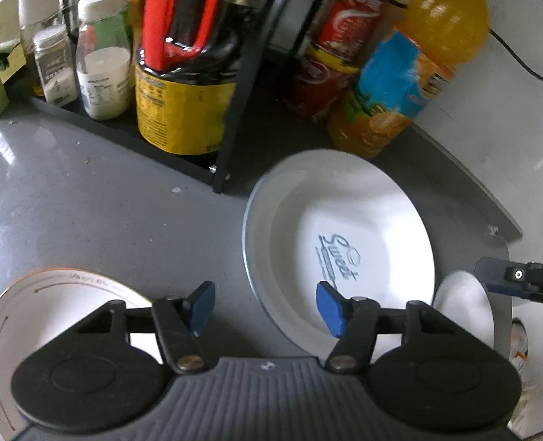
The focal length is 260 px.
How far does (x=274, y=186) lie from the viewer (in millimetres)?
228

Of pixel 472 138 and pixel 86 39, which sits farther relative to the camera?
pixel 472 138

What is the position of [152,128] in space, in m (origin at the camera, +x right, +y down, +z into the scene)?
(-0.091, -0.071, 0.174)

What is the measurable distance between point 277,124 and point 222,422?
0.970 ft

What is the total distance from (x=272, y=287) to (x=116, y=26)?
26.4cm

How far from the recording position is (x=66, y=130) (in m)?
0.204

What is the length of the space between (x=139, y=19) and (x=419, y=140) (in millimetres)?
374

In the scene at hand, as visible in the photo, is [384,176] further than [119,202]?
Yes

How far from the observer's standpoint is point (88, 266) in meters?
0.171

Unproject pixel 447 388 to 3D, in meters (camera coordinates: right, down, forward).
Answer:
(0.042, 0.039, 0.041)

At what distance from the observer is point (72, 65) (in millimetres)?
172

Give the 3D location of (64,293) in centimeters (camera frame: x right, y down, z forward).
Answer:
(-15.4, 5.4, 14.1)

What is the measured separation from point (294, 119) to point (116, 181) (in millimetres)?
216

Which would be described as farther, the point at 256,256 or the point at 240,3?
the point at 256,256

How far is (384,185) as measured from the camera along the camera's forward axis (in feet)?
0.881

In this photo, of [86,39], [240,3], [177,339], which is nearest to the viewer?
[177,339]

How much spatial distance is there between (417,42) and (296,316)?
26.7 cm

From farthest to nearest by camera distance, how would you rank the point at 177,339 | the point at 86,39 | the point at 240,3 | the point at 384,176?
1. the point at 384,176
2. the point at 86,39
3. the point at 240,3
4. the point at 177,339

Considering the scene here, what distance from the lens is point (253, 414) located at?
0.134 feet

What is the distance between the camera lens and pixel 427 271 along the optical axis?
23.9 cm

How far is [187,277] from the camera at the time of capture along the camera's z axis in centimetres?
19.6

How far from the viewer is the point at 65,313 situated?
0.134 m

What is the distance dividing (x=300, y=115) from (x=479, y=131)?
27.1cm
